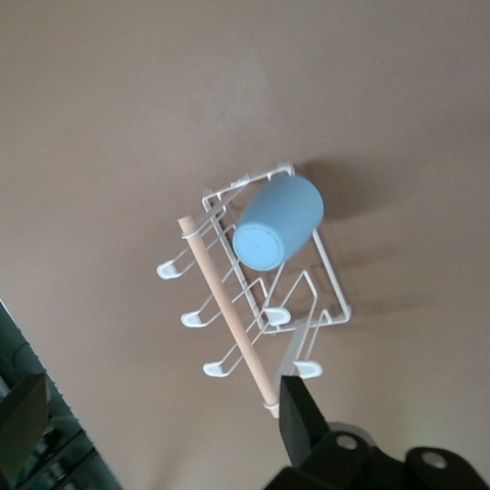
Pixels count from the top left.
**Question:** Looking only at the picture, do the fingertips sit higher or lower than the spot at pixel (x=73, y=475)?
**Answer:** The fingertips are higher in the picture.

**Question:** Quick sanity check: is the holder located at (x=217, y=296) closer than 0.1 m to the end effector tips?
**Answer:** Nope.

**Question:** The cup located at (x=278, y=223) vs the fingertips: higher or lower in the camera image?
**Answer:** In the camera image, the cup located at (x=278, y=223) appears higher than the fingertips.

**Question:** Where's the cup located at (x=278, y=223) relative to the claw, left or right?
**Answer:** I'd say right.

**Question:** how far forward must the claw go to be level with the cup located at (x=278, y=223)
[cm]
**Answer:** 21.3 cm forward.

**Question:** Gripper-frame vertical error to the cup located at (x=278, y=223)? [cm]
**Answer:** Move 6.8 cm up.

